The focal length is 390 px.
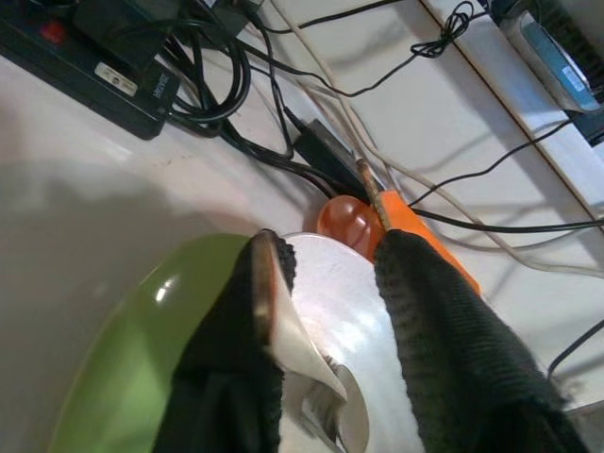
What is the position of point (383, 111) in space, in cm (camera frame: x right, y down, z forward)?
(10.0, -14.3, 46.8)

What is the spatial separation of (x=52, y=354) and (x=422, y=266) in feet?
0.460

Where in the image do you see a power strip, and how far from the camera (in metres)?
[76,58], 0.217 metres

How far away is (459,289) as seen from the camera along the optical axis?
72mm

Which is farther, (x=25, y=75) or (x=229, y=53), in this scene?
(x=229, y=53)

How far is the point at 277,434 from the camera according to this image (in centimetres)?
6.6

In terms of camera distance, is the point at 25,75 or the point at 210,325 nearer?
the point at 210,325

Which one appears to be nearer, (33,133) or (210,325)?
(210,325)

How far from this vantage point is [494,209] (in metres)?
0.473

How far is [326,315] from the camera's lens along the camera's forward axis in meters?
0.214

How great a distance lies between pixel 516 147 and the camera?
17.36 inches

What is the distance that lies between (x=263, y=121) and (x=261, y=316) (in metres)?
0.373

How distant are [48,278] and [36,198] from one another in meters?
0.043

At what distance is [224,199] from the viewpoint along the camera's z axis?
284 millimetres

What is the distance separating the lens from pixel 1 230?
6.14 inches

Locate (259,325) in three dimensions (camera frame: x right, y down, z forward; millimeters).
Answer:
(-7, 17, 65)

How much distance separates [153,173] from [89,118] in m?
0.049

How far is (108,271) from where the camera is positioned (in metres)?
0.179
